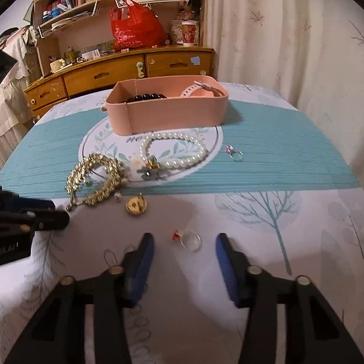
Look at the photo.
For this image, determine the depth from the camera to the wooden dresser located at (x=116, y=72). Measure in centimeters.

73.0 cm

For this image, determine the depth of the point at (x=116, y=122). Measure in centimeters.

21.1 cm

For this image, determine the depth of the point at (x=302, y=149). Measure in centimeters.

21.1 cm

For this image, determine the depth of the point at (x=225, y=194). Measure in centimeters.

15.6 cm

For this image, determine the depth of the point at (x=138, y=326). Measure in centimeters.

8.3 cm

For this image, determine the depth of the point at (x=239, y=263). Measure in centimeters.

7.9 cm

